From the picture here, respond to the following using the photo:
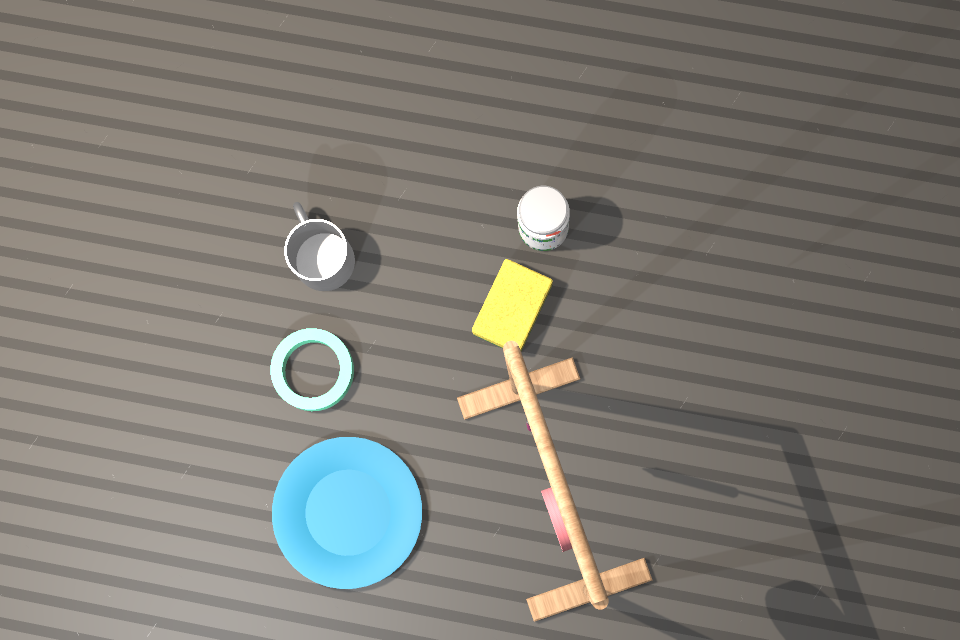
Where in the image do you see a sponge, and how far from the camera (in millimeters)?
(512, 305), 1990 millimeters

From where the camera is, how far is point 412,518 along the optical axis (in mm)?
1978

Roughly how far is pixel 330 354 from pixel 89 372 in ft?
1.06

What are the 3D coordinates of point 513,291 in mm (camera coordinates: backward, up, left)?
(-1992, 37, -43)

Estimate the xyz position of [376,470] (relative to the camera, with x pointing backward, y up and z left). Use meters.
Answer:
(-1.994, -0.195, 0.134)

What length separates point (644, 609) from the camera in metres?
1.96

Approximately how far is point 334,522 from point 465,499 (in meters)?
0.17

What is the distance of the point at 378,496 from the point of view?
1993mm

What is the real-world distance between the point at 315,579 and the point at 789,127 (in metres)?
0.86

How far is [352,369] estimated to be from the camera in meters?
2.01

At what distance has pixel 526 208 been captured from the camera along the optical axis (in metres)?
1.93

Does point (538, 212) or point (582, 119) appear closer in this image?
point (538, 212)

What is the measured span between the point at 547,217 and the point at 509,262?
100 millimetres

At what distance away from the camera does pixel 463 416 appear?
78.63 inches

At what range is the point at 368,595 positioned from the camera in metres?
1.98

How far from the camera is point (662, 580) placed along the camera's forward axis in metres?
1.97
